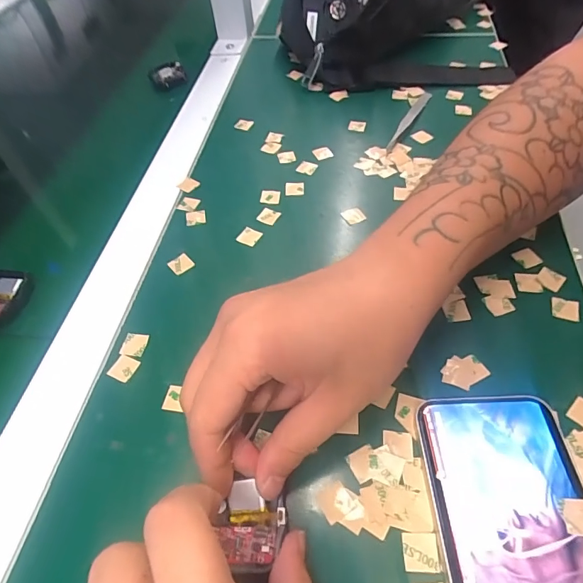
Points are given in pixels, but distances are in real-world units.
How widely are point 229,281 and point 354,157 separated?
0.169 m

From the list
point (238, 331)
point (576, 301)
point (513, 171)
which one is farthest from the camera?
point (576, 301)

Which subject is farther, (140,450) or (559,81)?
(559,81)

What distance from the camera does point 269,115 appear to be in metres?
0.424

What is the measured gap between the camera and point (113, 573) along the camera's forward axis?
0.465 feet

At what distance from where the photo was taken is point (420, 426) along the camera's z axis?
21.7 centimetres

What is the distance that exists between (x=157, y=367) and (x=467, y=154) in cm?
22.5

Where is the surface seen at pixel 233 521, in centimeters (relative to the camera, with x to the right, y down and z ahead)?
(-2.7, 10.7, 19.6)

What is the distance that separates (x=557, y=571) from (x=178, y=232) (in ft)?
0.977

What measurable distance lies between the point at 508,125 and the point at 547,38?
947mm

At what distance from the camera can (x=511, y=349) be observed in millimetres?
252

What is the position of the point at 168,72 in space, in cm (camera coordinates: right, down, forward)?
(-14.6, -26.0, 50.0)

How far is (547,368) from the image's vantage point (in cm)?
24.3

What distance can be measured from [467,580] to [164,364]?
0.189 meters

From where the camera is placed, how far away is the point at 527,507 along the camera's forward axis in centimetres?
19.2

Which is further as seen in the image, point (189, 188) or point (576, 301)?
point (189, 188)

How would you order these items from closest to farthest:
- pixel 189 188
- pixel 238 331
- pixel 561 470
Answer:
pixel 238 331, pixel 561 470, pixel 189 188

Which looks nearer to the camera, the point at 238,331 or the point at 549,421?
the point at 238,331

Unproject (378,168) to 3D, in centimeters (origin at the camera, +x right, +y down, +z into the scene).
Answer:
(7.5, -10.6, 36.3)

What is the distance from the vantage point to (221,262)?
1.013 ft

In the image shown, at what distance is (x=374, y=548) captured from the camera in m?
0.192

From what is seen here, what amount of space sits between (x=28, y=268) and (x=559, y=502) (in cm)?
98.9

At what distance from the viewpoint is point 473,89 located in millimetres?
431
